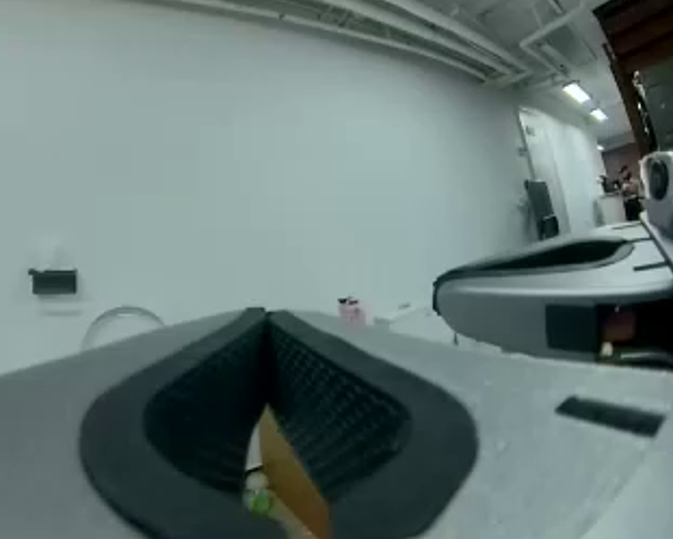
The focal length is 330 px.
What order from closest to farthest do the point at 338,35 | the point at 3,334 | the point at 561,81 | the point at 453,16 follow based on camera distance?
the point at 3,334
the point at 338,35
the point at 453,16
the point at 561,81

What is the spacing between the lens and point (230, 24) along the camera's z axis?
146.5 centimetres

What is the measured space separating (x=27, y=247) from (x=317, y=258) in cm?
138.5

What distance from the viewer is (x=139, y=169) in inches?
48.44

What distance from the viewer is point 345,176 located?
1.942m

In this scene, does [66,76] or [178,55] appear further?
[178,55]

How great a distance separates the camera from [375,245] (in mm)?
2067

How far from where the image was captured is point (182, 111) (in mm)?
1331

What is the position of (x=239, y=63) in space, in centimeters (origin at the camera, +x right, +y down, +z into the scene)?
(-52.1, -113.1, 150.7)

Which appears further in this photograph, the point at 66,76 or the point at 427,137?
the point at 427,137

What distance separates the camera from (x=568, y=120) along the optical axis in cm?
465.0

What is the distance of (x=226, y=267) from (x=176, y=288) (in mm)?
252

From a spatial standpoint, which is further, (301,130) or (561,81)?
(561,81)

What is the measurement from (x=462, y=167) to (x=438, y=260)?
926mm

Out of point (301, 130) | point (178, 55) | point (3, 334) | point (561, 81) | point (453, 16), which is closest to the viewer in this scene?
point (3, 334)

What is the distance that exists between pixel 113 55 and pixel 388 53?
212.7 cm

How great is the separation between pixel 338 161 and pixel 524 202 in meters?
2.630

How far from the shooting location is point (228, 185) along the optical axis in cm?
149.2

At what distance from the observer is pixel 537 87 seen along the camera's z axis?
3.841 meters

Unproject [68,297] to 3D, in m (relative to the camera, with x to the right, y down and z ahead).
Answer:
(-1.048, 0.190, 1.087)

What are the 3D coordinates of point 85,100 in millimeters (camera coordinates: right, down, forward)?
(-1122, -693, 1044)

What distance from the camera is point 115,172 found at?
1166 mm

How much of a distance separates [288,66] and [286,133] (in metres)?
0.477
